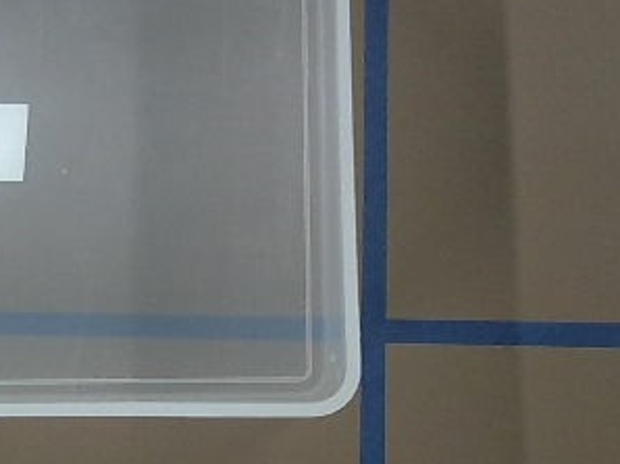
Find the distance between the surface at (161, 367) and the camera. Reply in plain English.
Depth: 39.7 centimetres.
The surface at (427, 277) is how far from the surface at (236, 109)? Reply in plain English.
I get 10.9 centimetres.
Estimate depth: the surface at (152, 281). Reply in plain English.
Roughly 40.4 centimetres.
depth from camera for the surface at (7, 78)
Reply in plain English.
I'd estimate 42.2 centimetres.
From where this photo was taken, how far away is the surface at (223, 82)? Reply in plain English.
42.1 centimetres from the camera.
